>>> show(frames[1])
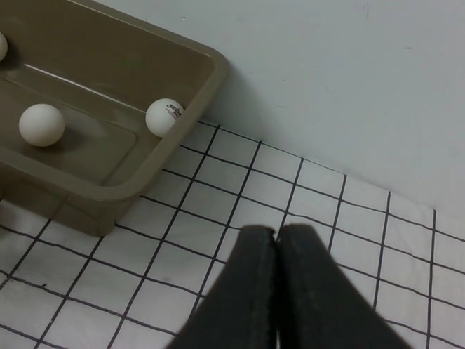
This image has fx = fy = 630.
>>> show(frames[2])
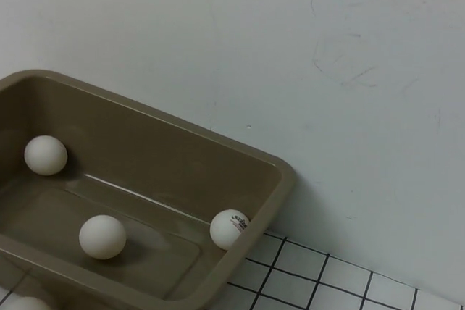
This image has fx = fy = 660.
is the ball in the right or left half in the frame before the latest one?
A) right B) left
B) left
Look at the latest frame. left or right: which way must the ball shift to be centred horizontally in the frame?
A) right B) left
A) right
